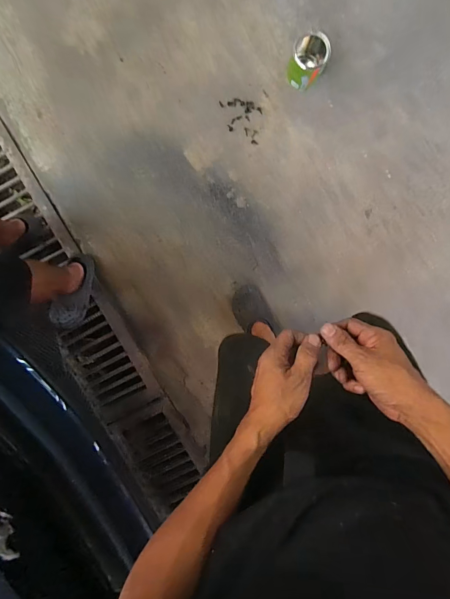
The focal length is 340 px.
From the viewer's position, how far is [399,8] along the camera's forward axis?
3.637 feet

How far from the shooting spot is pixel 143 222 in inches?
48.20

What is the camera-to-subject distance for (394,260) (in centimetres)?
120.9

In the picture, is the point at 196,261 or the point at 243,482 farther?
the point at 196,261

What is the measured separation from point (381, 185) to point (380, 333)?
0.96 metres

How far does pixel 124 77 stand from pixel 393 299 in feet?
4.07

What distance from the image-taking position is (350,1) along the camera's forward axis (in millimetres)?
1110

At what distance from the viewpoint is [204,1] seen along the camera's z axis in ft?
3.70

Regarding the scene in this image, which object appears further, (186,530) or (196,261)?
(196,261)

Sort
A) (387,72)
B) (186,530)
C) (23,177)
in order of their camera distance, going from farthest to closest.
1. (23,177)
2. (387,72)
3. (186,530)

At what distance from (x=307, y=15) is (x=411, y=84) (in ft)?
1.38

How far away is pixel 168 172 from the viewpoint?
120.1 cm

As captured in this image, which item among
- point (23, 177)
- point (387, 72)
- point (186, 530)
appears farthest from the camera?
point (23, 177)

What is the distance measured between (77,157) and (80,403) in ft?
3.03

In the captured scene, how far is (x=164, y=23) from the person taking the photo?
1.13 meters

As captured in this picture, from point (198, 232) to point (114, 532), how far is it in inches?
39.98

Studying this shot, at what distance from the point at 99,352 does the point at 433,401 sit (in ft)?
4.11

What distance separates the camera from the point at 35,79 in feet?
3.89

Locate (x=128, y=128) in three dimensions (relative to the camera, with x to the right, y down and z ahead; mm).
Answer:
(-341, -604, 1183)

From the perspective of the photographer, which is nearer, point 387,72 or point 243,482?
point 243,482

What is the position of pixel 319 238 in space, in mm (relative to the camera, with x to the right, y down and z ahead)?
(346, -224, 1226)

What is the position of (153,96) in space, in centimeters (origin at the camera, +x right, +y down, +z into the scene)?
(-24.9, -70.3, 116.1)

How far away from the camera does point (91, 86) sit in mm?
1183
